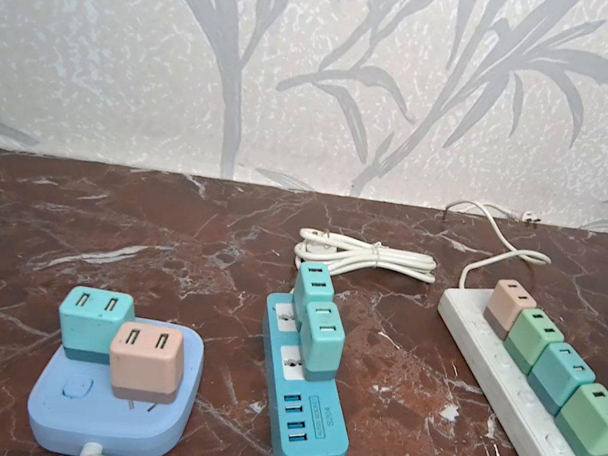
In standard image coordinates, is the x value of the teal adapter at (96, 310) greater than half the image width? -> no
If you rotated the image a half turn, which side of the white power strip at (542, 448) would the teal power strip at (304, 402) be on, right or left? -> right
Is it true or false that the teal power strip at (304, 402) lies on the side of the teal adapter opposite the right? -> false
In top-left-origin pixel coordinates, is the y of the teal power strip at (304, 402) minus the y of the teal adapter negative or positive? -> positive
